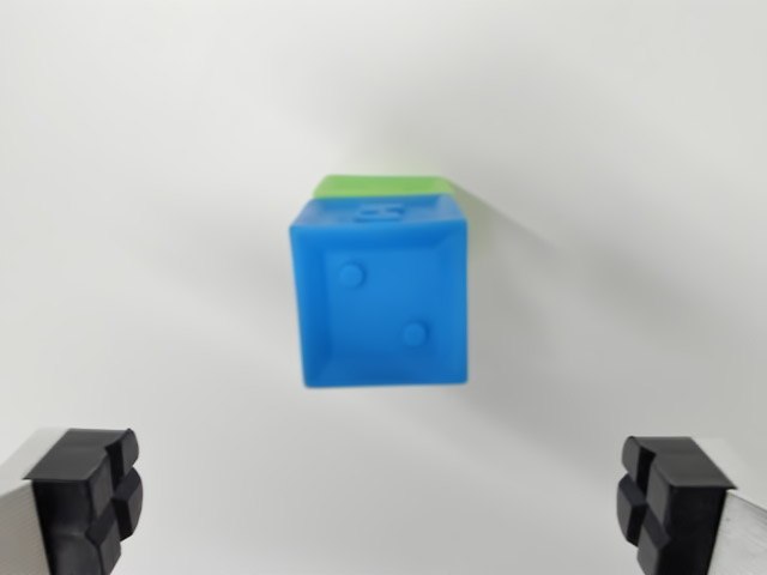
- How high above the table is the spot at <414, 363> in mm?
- approx. 118 mm
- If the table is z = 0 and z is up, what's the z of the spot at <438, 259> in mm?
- approx. 115 mm
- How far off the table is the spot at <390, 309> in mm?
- approx. 116 mm
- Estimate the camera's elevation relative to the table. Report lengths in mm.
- approx. 295 mm
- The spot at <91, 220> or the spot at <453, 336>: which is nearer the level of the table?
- the spot at <91, 220>
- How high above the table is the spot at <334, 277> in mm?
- approx. 117 mm
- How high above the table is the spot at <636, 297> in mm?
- approx. 0 mm
